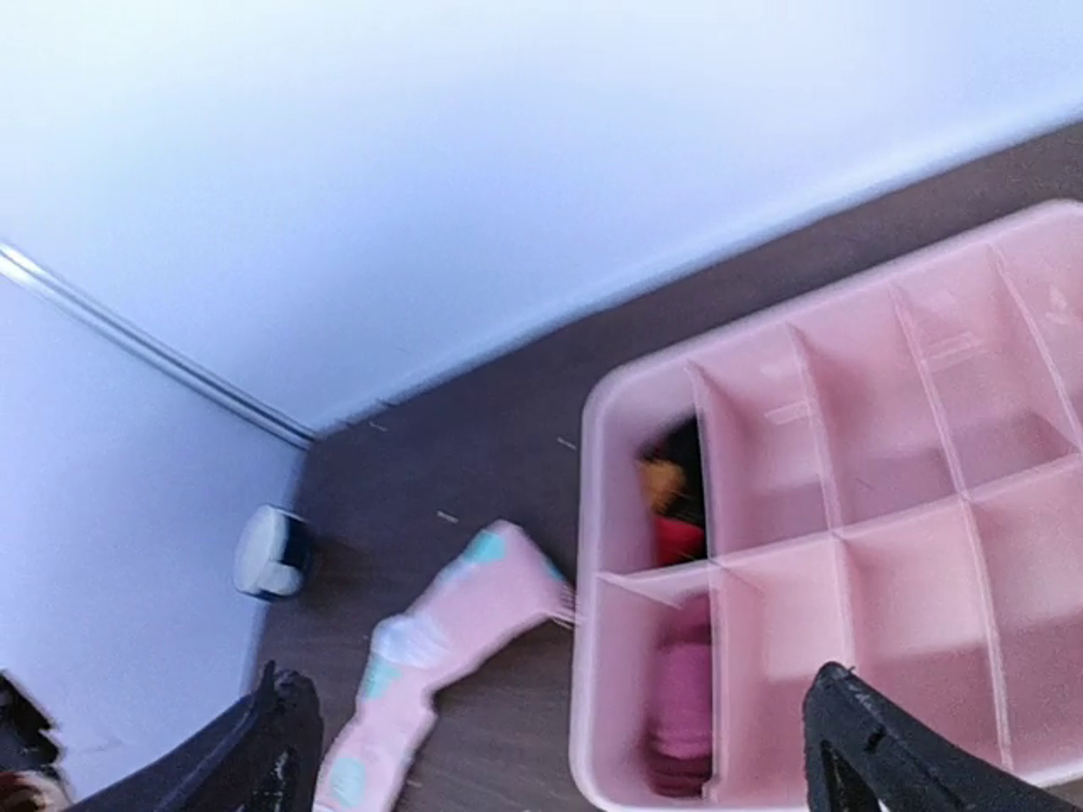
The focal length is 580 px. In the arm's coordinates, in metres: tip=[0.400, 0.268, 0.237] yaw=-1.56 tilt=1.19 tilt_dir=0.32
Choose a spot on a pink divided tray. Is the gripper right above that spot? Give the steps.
Pink divided tray: pixel (892, 438)
Where the gripper would land: (837, 727)
Error right in the image ≈ 0.070 m
Error up in the image ≈ 0.148 m
Image right, in the arm's axes = (cos(yaw), sin(yaw)) = (cos(-1.56), sin(-1.56)) = (0.011, -1.000)
Image up, in the arm's axes = (-sin(yaw), cos(yaw)) = (1.000, 0.011)
Move = error right × image right + error up × image up = 0.070 × (0.011, -1.000) + 0.148 × (1.000, 0.011) = (0.149, -0.068) m
Target = tip + move = (0.400, 0.268) + (0.149, -0.068) = (0.549, 0.200) m
Length of the move = √(0.149² + (-0.068)²) = 0.164 m
Lined up (within 0.02 m)? 0.164 ≥ 0.02, so no
